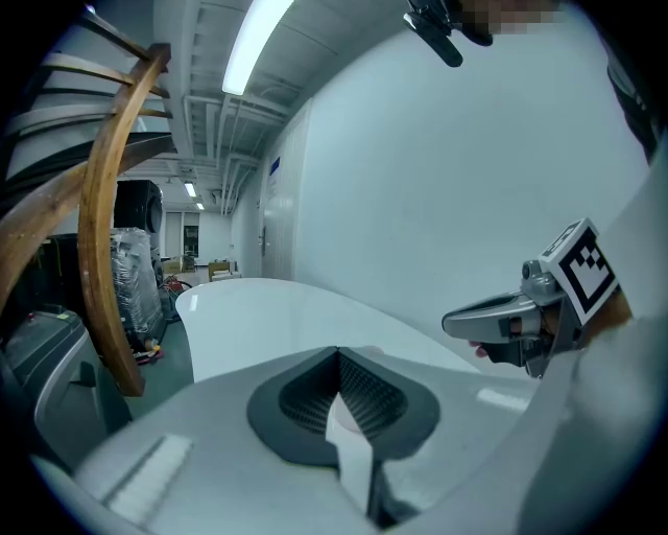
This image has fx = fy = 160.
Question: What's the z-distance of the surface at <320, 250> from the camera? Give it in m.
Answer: About 0.778 meters.

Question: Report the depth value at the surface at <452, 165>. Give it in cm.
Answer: About 31.9 centimeters.

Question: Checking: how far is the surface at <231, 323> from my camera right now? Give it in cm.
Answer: About 35.8 centimeters.

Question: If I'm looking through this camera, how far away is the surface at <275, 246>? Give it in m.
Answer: About 1.328 meters.

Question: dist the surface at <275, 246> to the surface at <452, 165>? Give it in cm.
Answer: About 132.1 centimeters.

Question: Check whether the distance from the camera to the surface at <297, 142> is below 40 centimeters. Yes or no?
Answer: No.

